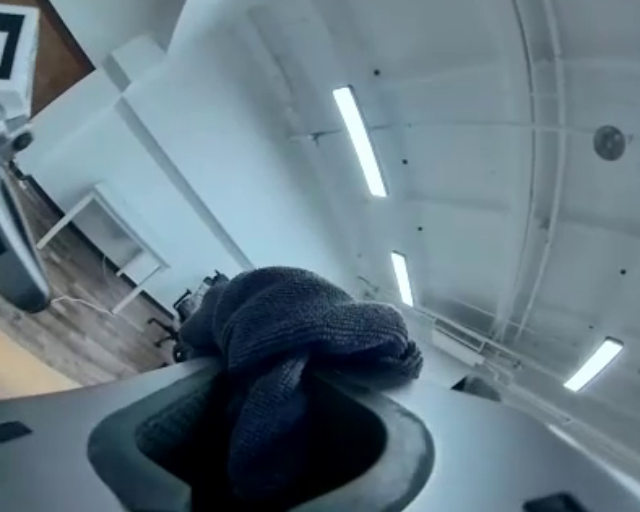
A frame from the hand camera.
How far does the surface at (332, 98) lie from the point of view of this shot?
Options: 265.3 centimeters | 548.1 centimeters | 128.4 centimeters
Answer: 265.3 centimeters
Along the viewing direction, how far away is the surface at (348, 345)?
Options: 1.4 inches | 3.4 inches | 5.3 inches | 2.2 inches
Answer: 3.4 inches
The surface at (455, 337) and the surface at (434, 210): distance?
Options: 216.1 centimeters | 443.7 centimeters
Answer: 216.1 centimeters
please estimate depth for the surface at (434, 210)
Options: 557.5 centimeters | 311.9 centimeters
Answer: 311.9 centimeters
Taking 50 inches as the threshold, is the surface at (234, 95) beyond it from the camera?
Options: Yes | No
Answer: Yes
